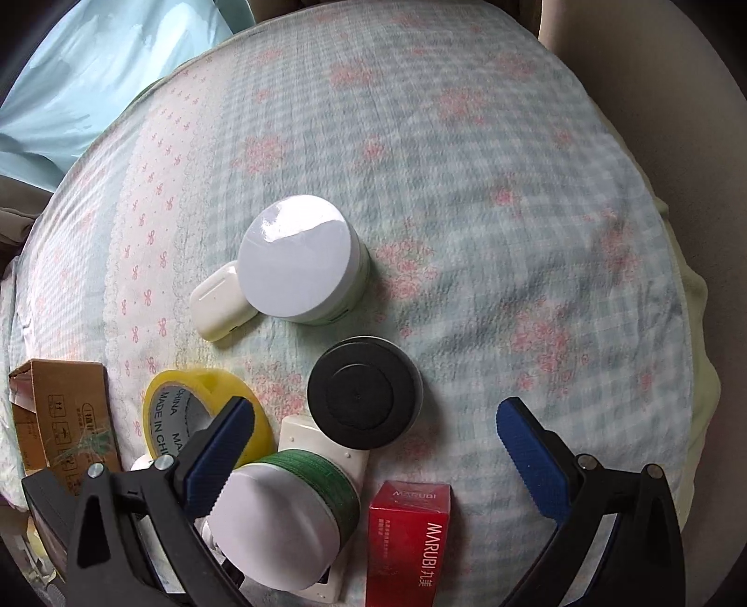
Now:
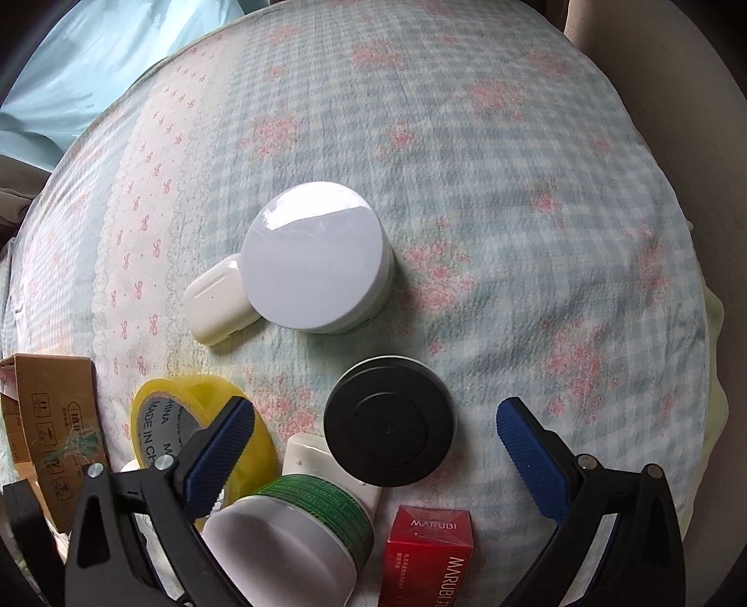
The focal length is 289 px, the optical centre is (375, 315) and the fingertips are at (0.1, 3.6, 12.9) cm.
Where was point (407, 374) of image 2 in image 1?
[375, 349]
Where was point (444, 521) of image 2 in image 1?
[425, 492]
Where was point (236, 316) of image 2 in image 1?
[236, 314]
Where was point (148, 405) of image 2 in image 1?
[159, 395]
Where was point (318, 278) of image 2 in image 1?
[300, 275]
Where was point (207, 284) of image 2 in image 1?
[209, 288]
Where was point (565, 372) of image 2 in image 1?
[531, 349]
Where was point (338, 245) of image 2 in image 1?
[316, 248]
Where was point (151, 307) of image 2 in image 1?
[160, 312]
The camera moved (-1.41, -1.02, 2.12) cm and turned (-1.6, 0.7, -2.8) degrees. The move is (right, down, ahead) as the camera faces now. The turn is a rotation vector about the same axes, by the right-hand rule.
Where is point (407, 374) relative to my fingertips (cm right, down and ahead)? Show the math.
Match in image 1: (375, 349)
Lens distortion: small
With the camera's turn undone = (375, 349) rotated by (1.6, -0.7, 2.8) degrees = (370, 341)
Disparity in x = 370 - 407 = -37 px
Pixels from centre = 370 - 375 = -5 px
Depth = (focal length * move right - pixels from centre * move ahead) / disparity = (289 * (-1.41) - (-5) * 2.12) / (-37) = (-407.49 - (-10.6)) / (-37) = -396.89 / (-37) = 10.7 cm
Right of the camera = (x - centre x) * depth / focal length = (407 - 375) * 10.7 / 289 = 1.2 cm
Down from the camera = (y - centre y) * depth / focal length = (374 - 315) * 10.7 / 289 = 2.2 cm
Offset = (right, down, depth) - fingertips = (1.2, 2.2, 10.7) - (0.1, 3.6, 12.9) = (1.1, -1.4, -2.2) cm
Would the fingertips close on that exact spot? no
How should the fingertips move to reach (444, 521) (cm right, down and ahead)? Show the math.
Match in image 1: (425, 492)
Lens distortion: too large to triangulate
Estimated depth ≈ 11.1 cm
Right of the camera ≈ 3.4 cm
Down from the camera ≈ 10.1 cm
Offset = (right, down, depth) - fingertips = (3.4, 10.1, 11.1) - (0.1, 3.6, 12.9) = (3.3, 6.5, -1.8) cm
Would the fingertips close on that exact spot? no
